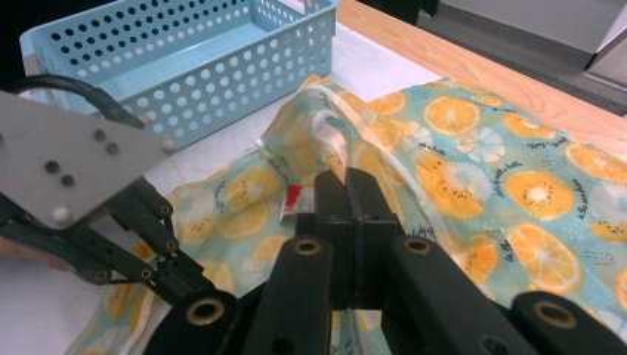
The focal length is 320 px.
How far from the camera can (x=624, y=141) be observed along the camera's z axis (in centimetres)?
31.5

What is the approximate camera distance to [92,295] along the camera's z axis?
0.795 feet

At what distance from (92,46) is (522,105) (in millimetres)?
515

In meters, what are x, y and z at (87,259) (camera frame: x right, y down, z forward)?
(-0.119, 0.044, 0.169)

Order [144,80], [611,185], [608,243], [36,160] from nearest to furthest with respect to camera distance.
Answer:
[36,160] < [608,243] < [611,185] < [144,80]

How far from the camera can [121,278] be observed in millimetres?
186

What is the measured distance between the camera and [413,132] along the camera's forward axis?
311 millimetres

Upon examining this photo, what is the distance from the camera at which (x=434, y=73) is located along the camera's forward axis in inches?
14.89

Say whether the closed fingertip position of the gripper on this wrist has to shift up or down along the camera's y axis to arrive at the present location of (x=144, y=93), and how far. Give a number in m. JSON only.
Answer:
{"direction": "up", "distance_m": 0.076}

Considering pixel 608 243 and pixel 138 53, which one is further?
pixel 138 53

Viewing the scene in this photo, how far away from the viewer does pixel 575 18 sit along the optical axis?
128.3 centimetres

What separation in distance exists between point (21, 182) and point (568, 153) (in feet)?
1.185

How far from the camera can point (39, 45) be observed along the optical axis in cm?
35.4

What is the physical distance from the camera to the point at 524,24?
4.714ft

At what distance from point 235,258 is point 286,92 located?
0.201 metres

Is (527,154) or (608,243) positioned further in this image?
(527,154)

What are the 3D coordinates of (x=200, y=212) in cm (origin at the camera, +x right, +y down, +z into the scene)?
(-8.7, 2.7, 24.8)

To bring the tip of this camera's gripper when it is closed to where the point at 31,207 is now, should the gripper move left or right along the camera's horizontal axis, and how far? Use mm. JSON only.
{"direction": "left", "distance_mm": 119}

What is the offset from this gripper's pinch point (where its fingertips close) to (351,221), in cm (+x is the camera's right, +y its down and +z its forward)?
(0.1, 0.4, -3.2)

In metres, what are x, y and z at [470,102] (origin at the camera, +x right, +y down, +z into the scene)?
(0.160, -0.075, 0.324)

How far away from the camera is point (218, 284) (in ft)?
0.773

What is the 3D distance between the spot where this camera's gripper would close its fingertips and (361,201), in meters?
0.025

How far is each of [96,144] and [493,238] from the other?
251 mm

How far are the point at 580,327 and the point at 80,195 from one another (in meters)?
0.163

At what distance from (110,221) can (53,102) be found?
0.374 ft

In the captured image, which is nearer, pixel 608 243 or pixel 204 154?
pixel 608 243

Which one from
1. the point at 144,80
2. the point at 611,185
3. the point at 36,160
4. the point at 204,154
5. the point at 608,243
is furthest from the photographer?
the point at 144,80
